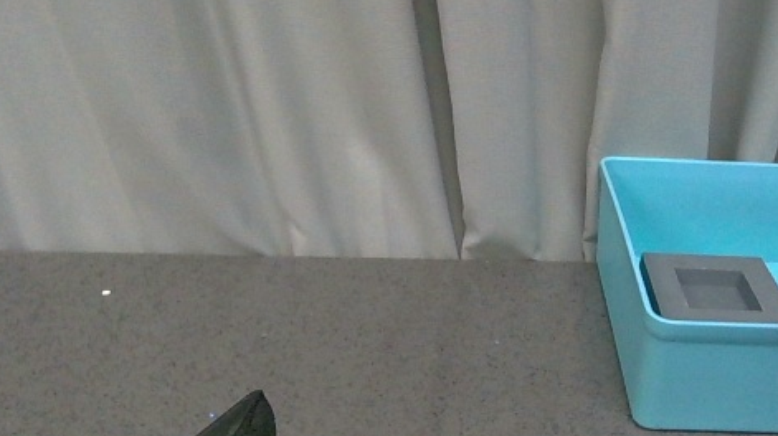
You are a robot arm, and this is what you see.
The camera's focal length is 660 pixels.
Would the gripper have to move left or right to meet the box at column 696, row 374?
right
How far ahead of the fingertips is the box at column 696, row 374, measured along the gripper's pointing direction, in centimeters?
25.3 cm
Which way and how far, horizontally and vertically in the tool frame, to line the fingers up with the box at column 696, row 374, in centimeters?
right 12.7 cm, down 19.0 cm
